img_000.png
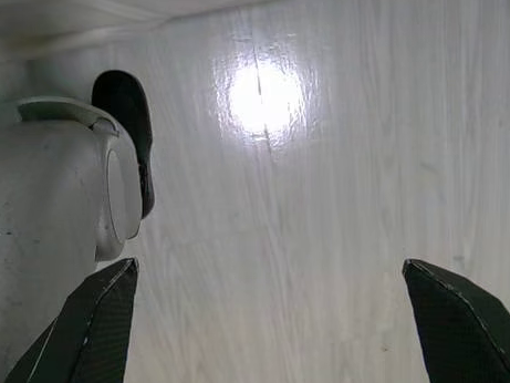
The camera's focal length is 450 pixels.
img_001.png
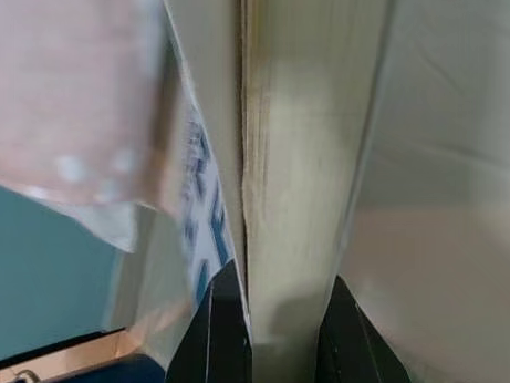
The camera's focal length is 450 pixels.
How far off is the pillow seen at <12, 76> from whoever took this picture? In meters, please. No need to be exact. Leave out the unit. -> 0.24
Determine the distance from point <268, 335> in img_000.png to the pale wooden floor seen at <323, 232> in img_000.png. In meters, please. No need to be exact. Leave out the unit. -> 0.19
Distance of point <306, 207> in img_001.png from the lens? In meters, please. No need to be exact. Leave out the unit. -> 0.07
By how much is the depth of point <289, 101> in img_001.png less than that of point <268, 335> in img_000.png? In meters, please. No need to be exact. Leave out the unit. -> 0.63
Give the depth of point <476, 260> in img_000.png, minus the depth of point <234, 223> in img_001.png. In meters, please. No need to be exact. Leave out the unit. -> 0.63
